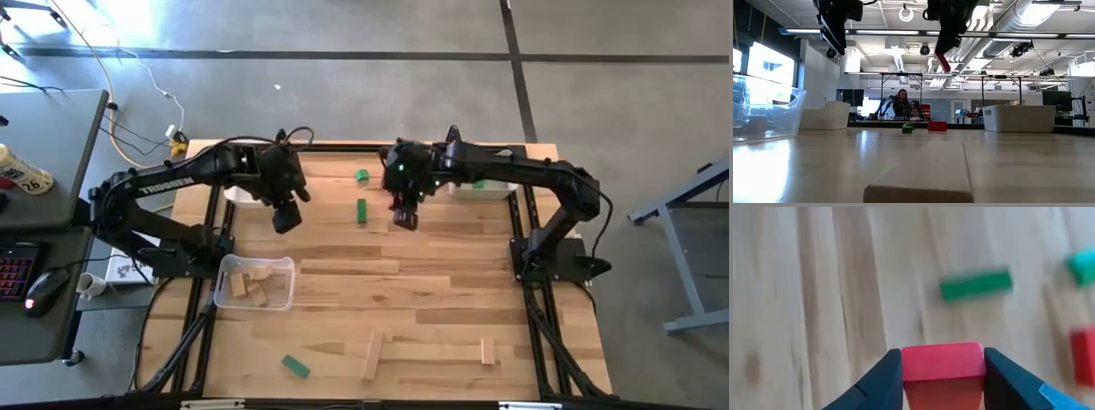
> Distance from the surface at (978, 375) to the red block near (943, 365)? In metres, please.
I'd say 0.013 m.
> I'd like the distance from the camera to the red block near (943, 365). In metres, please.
Estimated at 0.100 m.
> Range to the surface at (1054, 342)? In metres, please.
It's 0.303 m away.
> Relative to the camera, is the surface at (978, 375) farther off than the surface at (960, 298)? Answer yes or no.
no
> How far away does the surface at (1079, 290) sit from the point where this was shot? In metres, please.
I'd say 0.312 m.
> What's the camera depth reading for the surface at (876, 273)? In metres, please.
It's roughly 0.326 m from the lens.
